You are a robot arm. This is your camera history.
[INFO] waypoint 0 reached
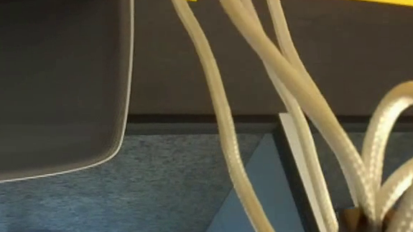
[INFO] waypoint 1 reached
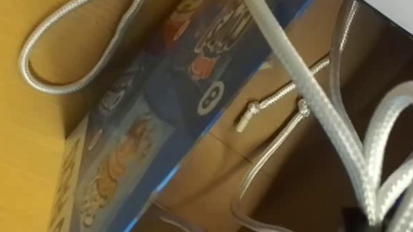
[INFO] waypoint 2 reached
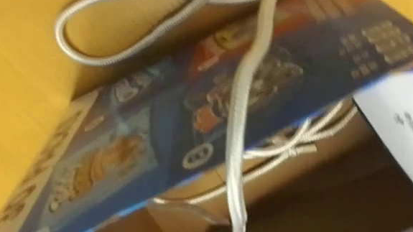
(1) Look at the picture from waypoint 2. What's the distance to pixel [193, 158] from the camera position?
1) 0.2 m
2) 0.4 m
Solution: 1
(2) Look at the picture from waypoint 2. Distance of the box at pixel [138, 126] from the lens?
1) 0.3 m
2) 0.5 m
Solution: 1
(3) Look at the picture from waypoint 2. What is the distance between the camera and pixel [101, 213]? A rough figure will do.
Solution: 0.2 m.
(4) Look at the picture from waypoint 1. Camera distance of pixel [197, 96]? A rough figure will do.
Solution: 0.2 m.
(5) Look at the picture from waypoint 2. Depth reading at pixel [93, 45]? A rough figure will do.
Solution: 0.4 m.
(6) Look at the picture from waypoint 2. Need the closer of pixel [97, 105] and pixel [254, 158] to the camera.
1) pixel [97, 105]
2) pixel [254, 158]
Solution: 1
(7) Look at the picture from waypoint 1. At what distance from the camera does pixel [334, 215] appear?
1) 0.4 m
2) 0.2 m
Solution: 1
